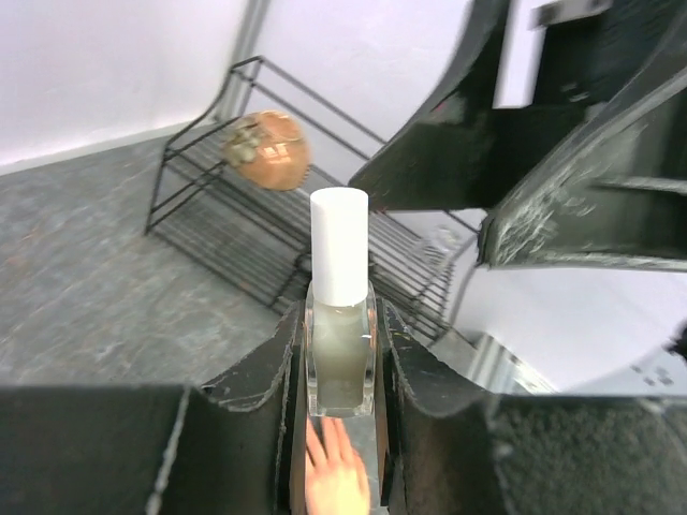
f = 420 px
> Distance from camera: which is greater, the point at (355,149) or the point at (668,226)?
point at (355,149)
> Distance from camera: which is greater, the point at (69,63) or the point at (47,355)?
point at (69,63)
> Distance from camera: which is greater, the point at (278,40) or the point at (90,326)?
point at (278,40)
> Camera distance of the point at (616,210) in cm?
12.3
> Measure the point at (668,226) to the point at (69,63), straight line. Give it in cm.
71.4
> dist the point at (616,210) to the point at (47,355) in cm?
54.7
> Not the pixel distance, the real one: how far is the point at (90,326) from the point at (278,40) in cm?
60.3
